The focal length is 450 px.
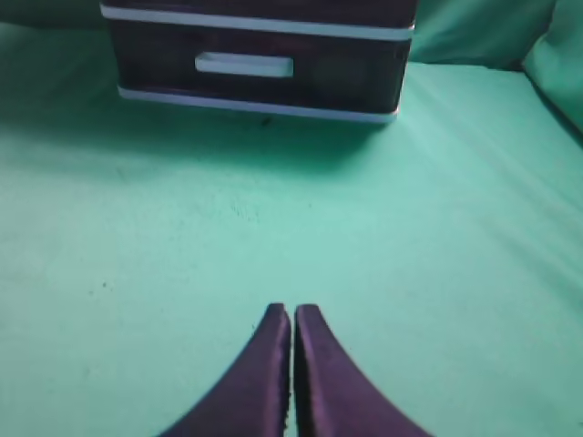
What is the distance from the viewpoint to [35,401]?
238mm

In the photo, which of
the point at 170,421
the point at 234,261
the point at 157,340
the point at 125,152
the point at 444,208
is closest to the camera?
the point at 170,421

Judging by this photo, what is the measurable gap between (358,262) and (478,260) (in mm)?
87

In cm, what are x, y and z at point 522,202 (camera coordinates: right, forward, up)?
(19.5, 38.3, -0.1)

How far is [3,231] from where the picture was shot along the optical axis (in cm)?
34.2

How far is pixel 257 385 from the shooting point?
77 mm

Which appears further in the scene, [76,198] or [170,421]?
[76,198]

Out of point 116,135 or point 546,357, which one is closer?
point 546,357

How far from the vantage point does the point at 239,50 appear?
0.48m

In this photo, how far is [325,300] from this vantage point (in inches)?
11.62

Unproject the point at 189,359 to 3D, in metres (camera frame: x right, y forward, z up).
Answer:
(-0.061, 0.260, -0.091)

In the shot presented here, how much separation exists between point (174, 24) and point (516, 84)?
0.43m

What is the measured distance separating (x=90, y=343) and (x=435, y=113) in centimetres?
42.2

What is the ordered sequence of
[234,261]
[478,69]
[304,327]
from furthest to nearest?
1. [478,69]
2. [234,261]
3. [304,327]

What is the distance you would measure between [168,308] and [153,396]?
0.195 ft

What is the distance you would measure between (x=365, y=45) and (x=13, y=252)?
0.36m

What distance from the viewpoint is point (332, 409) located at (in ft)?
0.23

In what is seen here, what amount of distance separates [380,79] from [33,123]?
36.9 cm

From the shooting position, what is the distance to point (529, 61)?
618 mm

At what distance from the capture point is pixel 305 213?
1.202 feet

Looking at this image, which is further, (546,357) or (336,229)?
(336,229)

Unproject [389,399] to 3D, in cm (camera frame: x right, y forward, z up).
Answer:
(5.2, 24.4, -10.7)

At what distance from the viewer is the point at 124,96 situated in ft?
1.74
